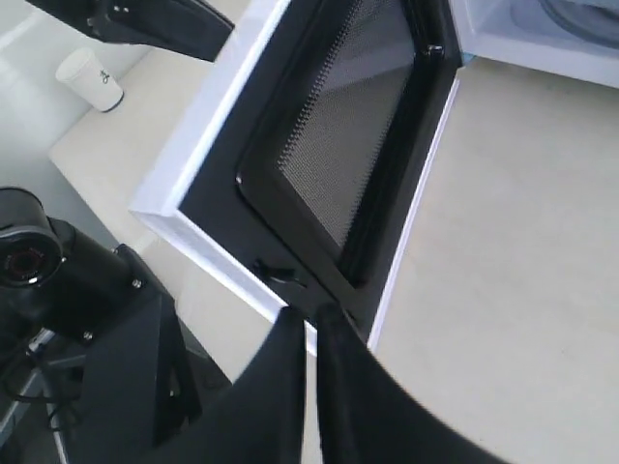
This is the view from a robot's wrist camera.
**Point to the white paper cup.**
column 92, row 79

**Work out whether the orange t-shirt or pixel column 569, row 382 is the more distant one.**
Not visible

